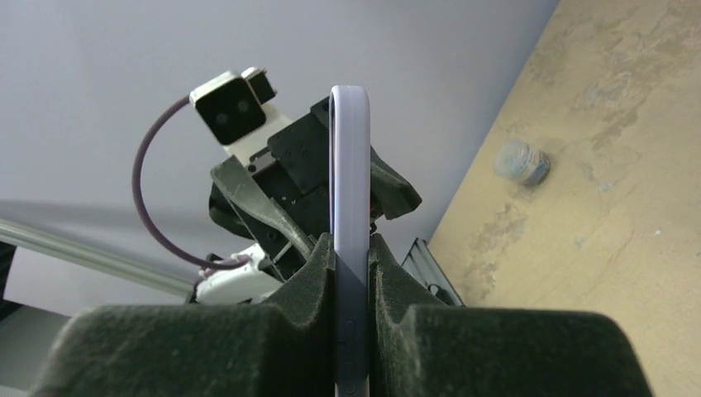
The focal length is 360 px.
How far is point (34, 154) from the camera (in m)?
0.681
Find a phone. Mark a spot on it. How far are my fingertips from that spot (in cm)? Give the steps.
Where the fingertips would meet: pixel (353, 241), depth ≈ 15.0 cm
Phone: pixel (349, 102), depth ≈ 11.8 cm
Ahead = object depth - fingertip depth = 11.8 - 15.0 = -3.2 cm
Right of the fingertips ≈ -0.1 cm
Down from the fingertips ≈ -4.8 cm
Distance = √(ahead² + right² + down²) = √((-3.2)² + (-0.1)² + (-4.8)²) = 5.8 cm
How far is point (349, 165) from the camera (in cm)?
11.7
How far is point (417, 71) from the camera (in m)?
0.691
